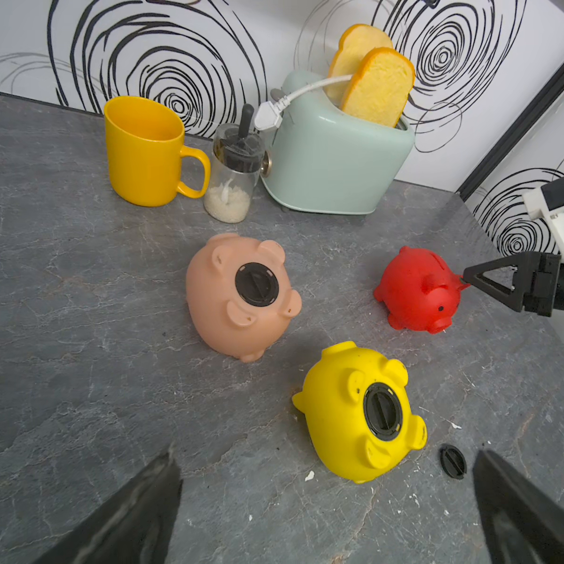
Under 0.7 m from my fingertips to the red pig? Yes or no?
yes

